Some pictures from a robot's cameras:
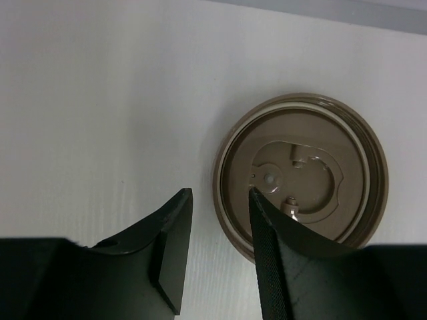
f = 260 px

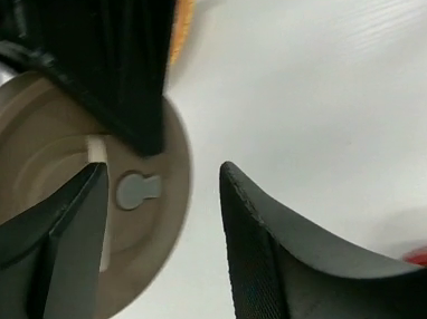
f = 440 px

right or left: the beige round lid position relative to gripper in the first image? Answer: Right
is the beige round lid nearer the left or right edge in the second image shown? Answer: Left
